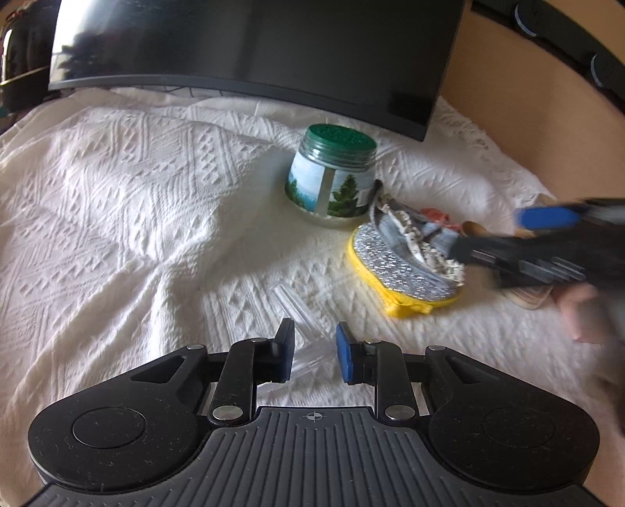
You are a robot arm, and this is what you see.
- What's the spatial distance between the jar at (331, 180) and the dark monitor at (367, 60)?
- 0.153 m.
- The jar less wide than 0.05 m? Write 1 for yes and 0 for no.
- 0
